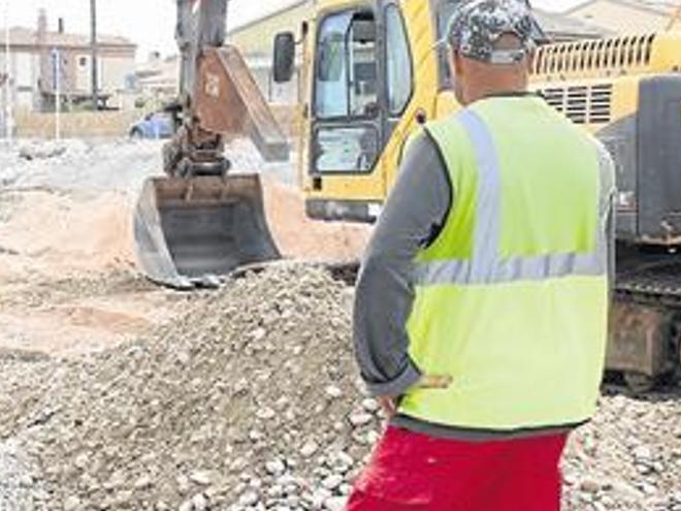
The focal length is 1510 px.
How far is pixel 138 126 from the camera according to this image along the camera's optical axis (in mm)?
40341

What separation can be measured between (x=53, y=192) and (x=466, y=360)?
2384cm

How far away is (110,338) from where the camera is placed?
10835mm

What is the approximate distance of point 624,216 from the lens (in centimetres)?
745

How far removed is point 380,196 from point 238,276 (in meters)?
1.19

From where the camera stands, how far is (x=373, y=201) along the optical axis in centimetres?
921

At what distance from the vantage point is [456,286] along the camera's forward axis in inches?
116

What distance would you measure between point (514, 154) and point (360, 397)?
274 centimetres

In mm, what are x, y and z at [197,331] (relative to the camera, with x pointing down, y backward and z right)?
(337, -6671, -630)

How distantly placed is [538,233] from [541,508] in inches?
21.8

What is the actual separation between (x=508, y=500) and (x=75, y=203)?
67.4 feet

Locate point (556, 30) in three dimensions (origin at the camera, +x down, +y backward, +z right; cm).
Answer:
(-140, -937, 135)

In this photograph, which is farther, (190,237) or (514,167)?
(190,237)

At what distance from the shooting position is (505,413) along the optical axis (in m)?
2.93

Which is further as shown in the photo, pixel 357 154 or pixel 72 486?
pixel 357 154

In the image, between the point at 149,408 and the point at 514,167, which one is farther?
the point at 149,408

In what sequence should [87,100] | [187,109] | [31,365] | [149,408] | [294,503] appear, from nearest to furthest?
[294,503] < [149,408] < [31,365] < [187,109] < [87,100]

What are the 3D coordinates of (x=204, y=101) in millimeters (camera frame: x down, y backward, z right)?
(-1193, -11734, -1052)

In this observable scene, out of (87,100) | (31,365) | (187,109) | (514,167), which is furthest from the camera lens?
(87,100)

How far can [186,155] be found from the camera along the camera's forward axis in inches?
483

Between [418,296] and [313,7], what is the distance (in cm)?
704

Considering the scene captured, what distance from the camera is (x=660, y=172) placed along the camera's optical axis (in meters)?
7.33

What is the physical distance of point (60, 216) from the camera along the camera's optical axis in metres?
21.1
